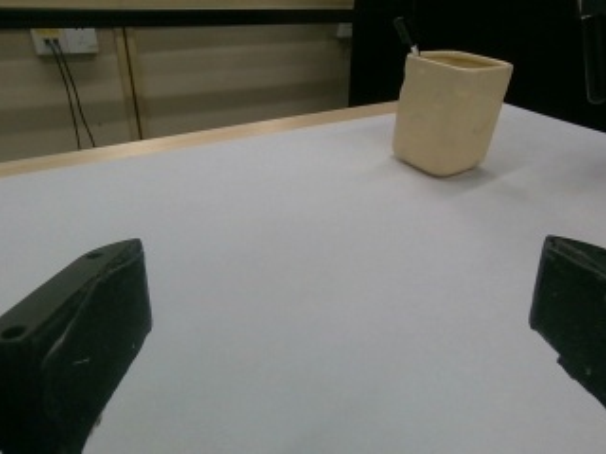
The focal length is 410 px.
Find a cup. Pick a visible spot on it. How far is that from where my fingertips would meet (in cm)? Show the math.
Where the fingertips would meet: pixel (337, 250), depth ~ 11.2 cm
Cup: pixel (449, 112), depth ~ 37.8 cm
Ahead = object depth - fingertip depth = 37.8 - 11.2 = 26.6 cm
Right of the fingertips ~ 13.0 cm
Down from the fingertips ~ -11.2 cm
Distance = sqrt(ahead**2 + right**2 + down**2) = sqrt(26.6**2 + 13.0**2 + (-11.2)**2) = 31.7 cm
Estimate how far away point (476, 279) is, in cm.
28.6
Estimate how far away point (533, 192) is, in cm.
40.8
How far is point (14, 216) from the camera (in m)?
0.317
